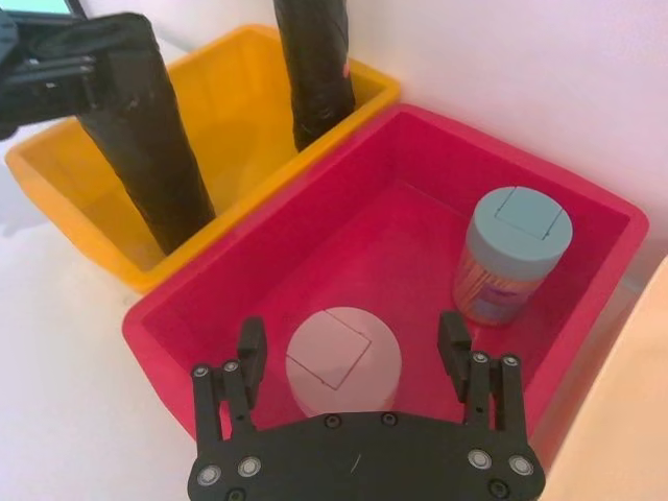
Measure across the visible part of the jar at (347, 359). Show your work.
Actual size ~ 4.9 cm
Edge pixels: (286, 364), (401, 355)
Size in pixels = sqrt((401 - 286)**2 + (364 - 355)**2) = 115 px
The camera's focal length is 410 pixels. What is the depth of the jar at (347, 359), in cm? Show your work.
Depth = focal length * actual size / size in pixels = 410 * 4.9 / 115 = 17.5 cm
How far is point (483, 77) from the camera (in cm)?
27.4
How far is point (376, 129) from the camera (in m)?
0.290
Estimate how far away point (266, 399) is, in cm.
25.2
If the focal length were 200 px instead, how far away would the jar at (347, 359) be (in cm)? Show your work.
Depth = focal length * actual size / size in pixels = 200 * 4.9 / 115 = 8.5 cm
